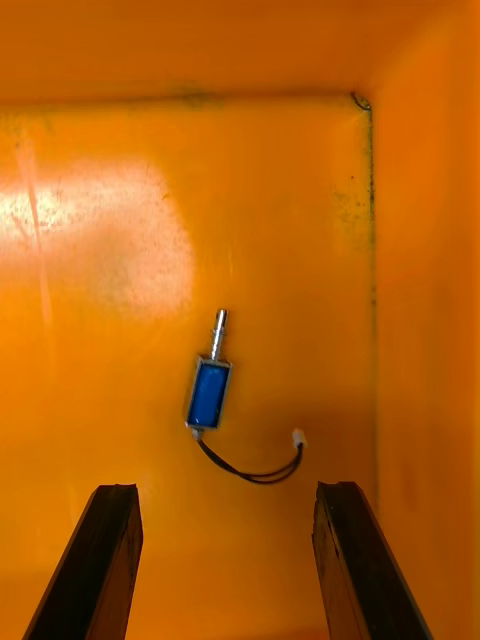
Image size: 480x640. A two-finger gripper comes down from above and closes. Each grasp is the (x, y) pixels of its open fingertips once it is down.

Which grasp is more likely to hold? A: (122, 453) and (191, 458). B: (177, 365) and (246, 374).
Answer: B

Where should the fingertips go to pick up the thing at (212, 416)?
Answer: [[167, 381], [248, 393]]

